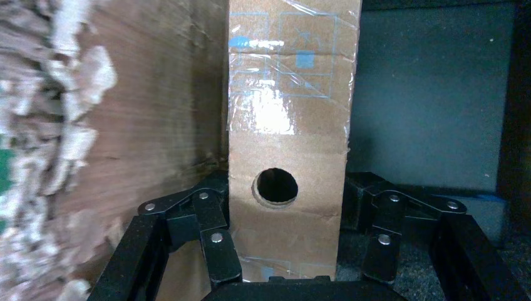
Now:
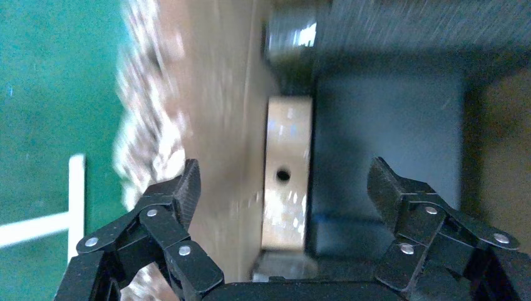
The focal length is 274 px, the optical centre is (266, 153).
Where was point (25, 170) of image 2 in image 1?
out of view
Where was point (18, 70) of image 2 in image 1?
out of view
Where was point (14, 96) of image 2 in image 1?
out of view
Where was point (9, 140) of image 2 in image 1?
out of view
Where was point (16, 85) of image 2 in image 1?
out of view
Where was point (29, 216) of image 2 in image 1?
out of view
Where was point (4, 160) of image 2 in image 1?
out of view
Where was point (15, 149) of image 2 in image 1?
out of view
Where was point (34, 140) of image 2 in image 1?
out of view
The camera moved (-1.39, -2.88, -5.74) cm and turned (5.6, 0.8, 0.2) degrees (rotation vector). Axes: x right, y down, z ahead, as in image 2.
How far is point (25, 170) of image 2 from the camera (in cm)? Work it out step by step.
Same point in image 1: out of view, so can't triangulate
Estimated depth ~ 39.5 cm
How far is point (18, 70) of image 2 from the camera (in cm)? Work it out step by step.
Same point in image 1: out of view, so can't triangulate
Estimated depth ~ 38.3 cm
